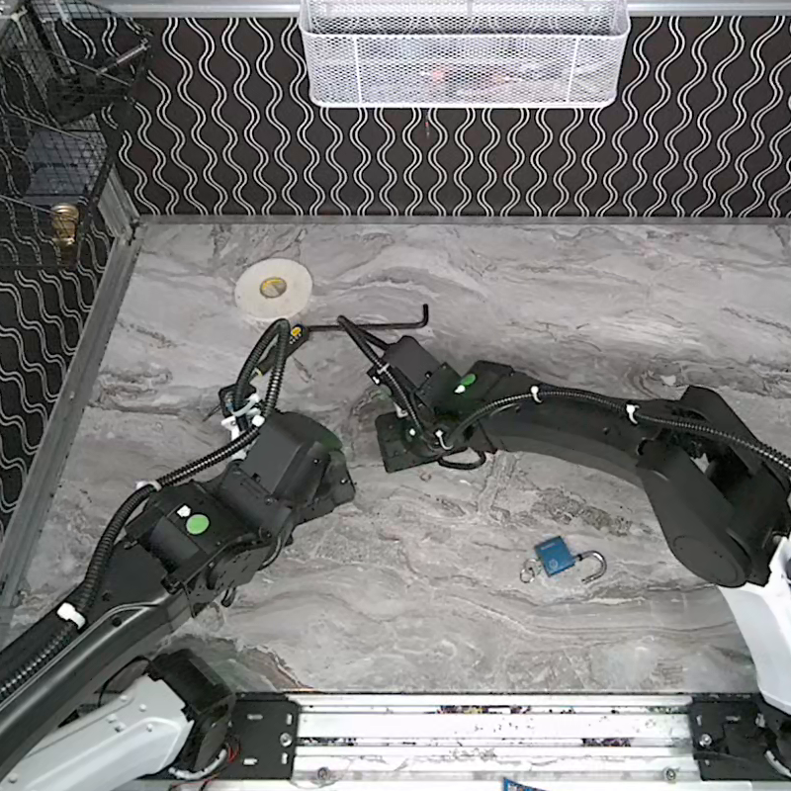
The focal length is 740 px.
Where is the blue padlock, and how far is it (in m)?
(555, 556), 0.874 m
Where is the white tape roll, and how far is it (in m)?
(270, 289), 1.129 m
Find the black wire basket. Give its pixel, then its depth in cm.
(14, 166), 95.6 cm
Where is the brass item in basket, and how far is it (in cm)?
(64, 215), 82.6 cm
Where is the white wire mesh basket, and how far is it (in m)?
(458, 44), 0.615 m
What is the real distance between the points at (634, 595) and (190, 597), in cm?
54.3
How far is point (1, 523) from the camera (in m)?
0.934
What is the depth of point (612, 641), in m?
0.820
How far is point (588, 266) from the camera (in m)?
1.166
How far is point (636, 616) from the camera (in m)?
0.839
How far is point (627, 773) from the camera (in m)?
0.748
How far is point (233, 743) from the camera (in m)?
0.751
